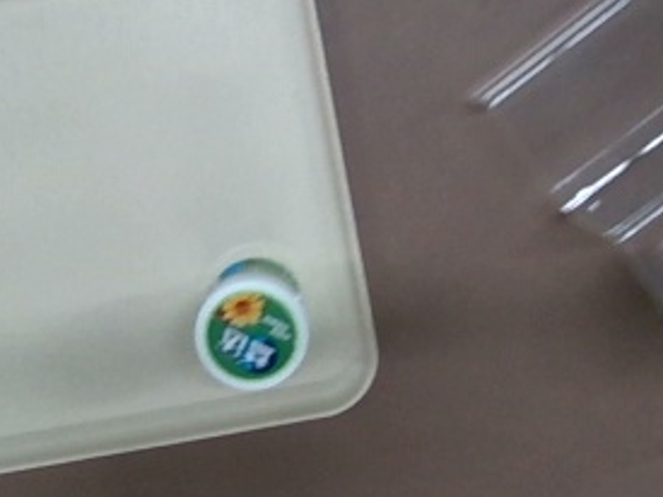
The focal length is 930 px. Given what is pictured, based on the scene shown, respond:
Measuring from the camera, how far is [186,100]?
50.9 centimetres

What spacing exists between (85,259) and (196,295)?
0.216 feet

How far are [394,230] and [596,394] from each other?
0.151 meters

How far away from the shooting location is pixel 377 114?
51.7 cm

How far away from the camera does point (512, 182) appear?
1.722 ft

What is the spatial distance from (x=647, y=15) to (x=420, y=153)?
0.465ft

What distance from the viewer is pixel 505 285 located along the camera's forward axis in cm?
53.3

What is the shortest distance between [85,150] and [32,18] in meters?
0.077

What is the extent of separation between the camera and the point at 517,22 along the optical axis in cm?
51.3

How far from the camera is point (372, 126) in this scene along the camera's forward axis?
0.517 m

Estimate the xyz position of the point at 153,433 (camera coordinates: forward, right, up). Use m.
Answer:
(0.534, -0.104, -0.107)

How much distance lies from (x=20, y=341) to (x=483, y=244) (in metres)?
0.269

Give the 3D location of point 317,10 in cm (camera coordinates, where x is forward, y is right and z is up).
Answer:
(50.7, -0.8, 12.9)

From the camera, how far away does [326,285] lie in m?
0.527

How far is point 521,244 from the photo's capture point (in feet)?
1.739

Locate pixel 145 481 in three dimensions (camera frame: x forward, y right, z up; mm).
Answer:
(539, -110, -137)

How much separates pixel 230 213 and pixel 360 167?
77mm

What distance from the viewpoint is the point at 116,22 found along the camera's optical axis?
0.501 metres
